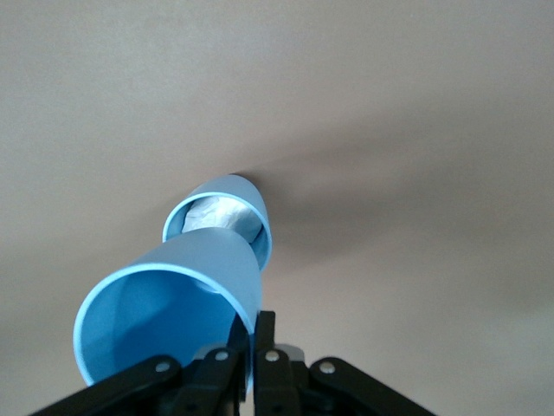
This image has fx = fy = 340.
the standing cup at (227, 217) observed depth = 267 mm.
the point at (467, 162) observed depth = 330 mm.
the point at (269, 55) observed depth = 293 mm.
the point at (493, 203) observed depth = 345 mm.
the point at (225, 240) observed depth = 178 mm.
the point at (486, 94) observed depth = 310 mm.
